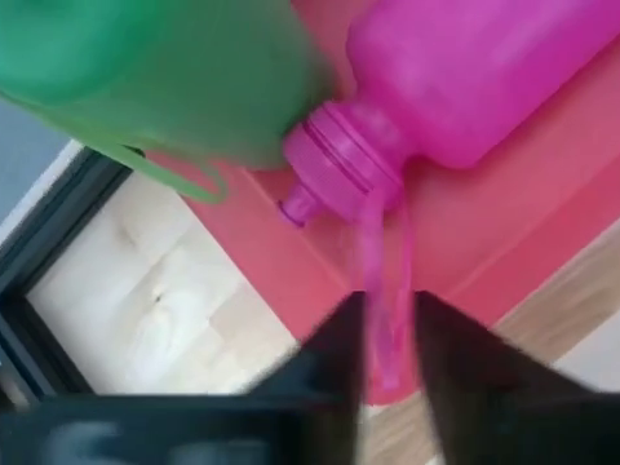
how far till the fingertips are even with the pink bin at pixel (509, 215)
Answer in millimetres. around 92 millimetres
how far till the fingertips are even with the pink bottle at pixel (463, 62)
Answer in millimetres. around 53 millimetres
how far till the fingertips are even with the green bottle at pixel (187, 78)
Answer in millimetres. around 18 millimetres
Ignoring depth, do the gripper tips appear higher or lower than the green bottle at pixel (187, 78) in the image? lower
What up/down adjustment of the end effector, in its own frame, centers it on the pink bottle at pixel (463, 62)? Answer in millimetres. 62 millimetres up
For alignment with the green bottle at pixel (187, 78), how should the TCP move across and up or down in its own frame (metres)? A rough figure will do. 0.05 metres to the left; 0.06 metres up
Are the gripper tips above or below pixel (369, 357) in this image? above
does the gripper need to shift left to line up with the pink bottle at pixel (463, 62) no
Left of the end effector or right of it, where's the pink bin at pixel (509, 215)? right
